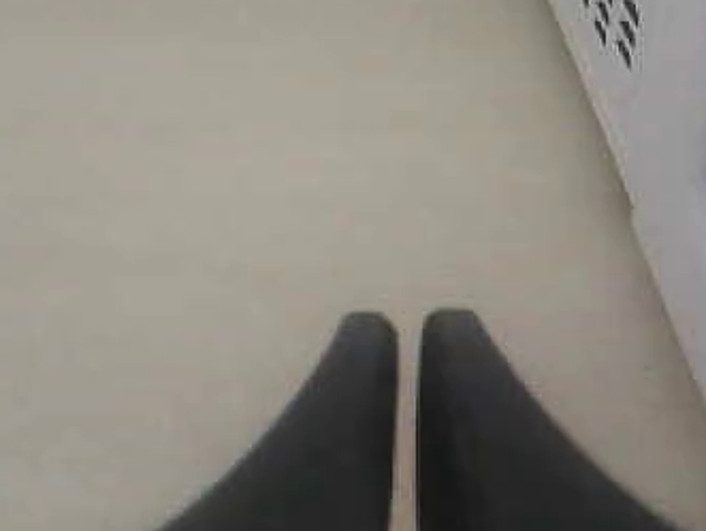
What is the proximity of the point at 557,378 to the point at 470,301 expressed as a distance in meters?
0.049

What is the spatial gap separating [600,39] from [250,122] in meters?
0.173

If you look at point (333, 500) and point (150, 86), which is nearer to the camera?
point (333, 500)

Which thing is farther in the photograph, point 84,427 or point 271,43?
point 271,43

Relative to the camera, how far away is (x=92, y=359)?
1.278 ft

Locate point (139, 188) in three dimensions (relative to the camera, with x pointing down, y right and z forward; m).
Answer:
(-0.034, -0.094, 0.470)

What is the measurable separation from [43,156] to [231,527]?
17.38 inches

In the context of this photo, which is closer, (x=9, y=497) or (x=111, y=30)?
(x=9, y=497)

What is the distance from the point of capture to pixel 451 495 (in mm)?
85

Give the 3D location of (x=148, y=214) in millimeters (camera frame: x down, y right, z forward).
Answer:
(-22, -87, 456)

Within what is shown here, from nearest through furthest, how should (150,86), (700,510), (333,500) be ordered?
(333,500) → (700,510) → (150,86)

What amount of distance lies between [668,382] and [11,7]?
431 millimetres

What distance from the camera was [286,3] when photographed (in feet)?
2.020

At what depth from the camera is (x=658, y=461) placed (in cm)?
35.1

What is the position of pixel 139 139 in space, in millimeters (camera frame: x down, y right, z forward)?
(-60, -101, 502)

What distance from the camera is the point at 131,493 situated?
0.345 m

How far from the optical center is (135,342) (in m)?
0.396

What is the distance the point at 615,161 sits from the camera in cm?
44.6

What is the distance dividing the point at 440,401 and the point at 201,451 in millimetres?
272

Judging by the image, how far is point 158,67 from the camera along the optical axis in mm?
554

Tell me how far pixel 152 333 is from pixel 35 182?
117 mm

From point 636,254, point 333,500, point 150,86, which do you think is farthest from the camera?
point 150,86

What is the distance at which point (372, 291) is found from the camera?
0.417m
